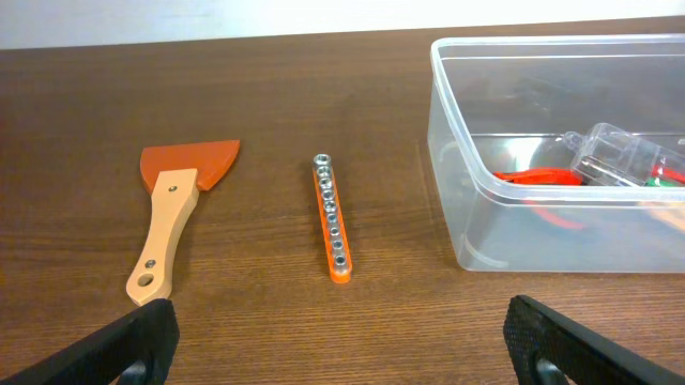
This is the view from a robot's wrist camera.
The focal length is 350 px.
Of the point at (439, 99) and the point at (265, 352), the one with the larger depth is the point at (439, 99).
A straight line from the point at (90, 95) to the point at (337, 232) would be 400 millimeters long.
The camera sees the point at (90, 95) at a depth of 442 millimeters.
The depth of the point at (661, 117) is 334 millimeters.
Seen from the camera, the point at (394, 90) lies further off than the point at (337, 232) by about 174 millimeters.
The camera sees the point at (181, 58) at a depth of 512 millimeters.
